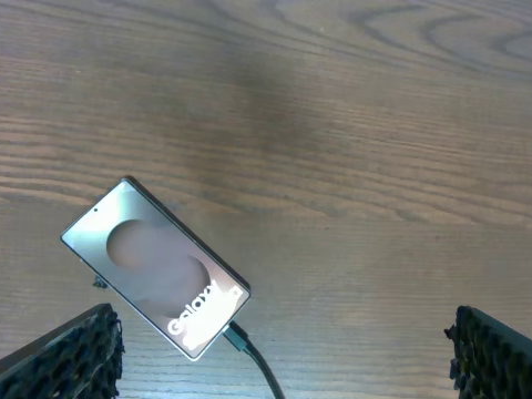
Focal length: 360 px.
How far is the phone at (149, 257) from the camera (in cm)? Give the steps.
Actual size ≈ 16.4 cm
Endpoints: (93, 206), (225, 328)
Size in pixels = sqrt((225 - 93)^2 + (328 - 206)^2) = 180 px
Depth = focal length * actual size / size in pixels = 360 * 16.4 / 180 = 32.8 cm
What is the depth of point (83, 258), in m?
0.318
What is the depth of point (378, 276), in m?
0.379
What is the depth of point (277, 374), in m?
0.338
